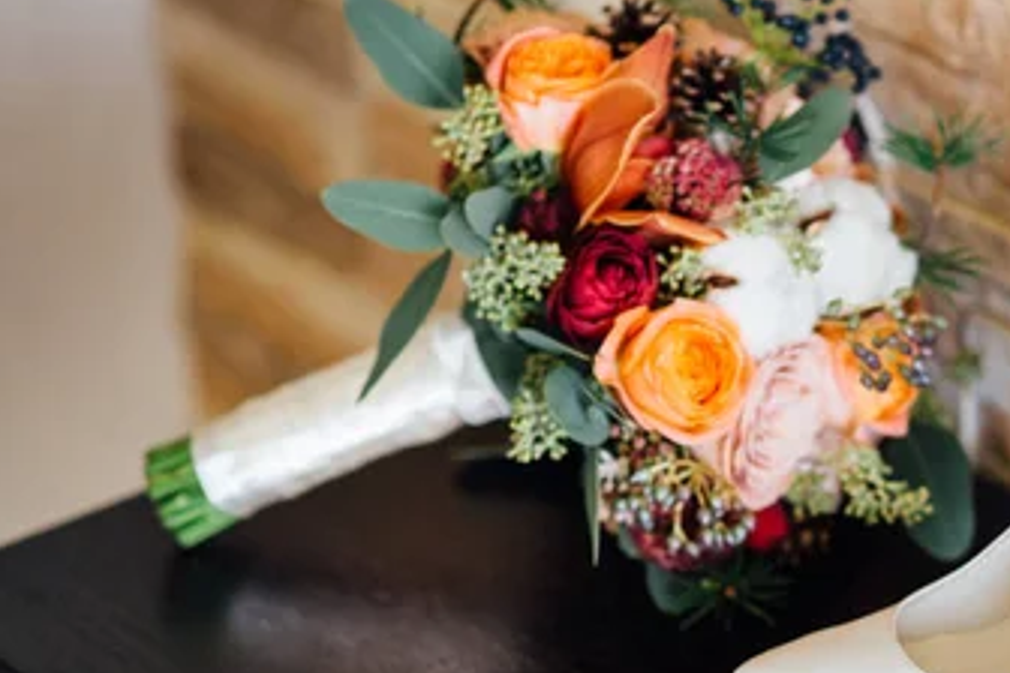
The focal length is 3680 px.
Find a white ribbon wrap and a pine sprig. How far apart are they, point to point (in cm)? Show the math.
White ribbon wrap: pixel (341, 422), depth ≈ 150.5 cm
Pine sprig: pixel (945, 142), depth ≈ 146.7 cm
Difference across the image ≈ 26.9 cm
Depth difference = 150.5 − 146.7 = 3.8 cm
Straight-line distance = √(difference across the image² + depth difference²) = √(26.9² + 3.8²) = 27.2 cm
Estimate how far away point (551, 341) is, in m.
1.389
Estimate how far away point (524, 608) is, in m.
1.469
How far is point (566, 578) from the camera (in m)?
1.491
